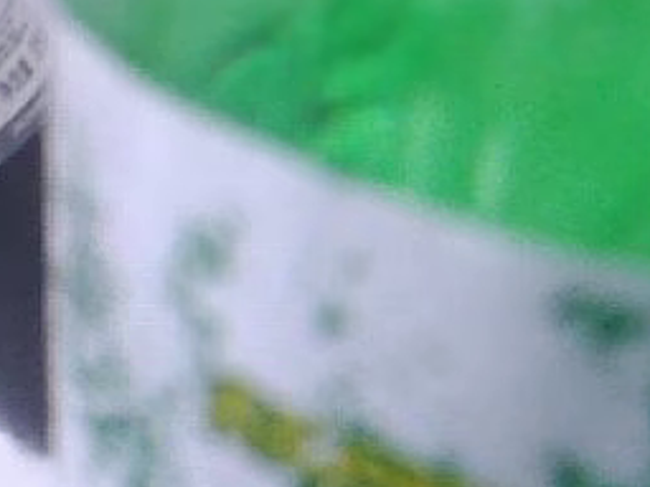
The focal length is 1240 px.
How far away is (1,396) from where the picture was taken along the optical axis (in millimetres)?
259

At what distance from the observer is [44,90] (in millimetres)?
245

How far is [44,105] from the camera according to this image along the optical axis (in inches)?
9.64

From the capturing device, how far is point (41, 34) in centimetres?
25.0
